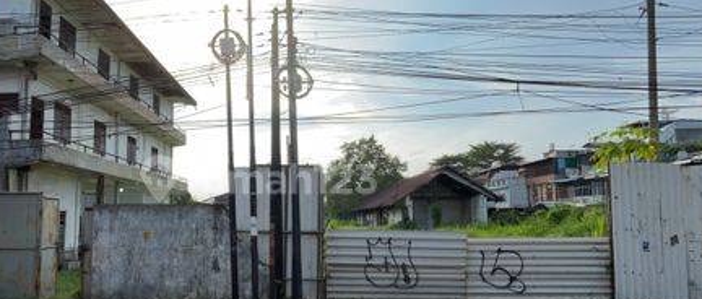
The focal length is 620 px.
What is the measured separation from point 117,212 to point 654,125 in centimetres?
1418

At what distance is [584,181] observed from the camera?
2340 inches

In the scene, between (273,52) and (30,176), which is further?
(30,176)

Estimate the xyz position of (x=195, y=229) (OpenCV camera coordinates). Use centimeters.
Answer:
(-296, 153, 1154)

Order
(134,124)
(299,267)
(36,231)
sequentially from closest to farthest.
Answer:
1. (299,267)
2. (36,231)
3. (134,124)

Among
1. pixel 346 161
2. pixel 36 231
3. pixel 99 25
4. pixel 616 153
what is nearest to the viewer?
pixel 36 231

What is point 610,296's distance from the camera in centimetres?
1200

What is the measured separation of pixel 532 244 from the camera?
11974 mm

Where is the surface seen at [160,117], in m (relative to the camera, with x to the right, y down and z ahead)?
(-10.37, -1.74, 32.84)

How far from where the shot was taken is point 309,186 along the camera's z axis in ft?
38.5

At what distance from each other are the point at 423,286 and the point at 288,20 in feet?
17.7

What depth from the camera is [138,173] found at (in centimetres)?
2773

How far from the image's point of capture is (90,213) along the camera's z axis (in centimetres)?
1142

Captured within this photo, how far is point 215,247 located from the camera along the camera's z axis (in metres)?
11.5

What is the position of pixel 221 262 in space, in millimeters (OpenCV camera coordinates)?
(-2450, 2137, 11504)

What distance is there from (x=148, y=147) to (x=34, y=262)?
22749 mm

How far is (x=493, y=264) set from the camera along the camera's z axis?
11.9m

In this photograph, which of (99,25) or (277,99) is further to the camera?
(99,25)

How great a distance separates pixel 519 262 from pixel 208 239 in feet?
18.8

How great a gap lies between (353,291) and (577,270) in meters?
4.09

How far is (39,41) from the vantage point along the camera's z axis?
1842 cm

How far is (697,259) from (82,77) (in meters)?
19.2

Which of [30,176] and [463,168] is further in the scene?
[463,168]
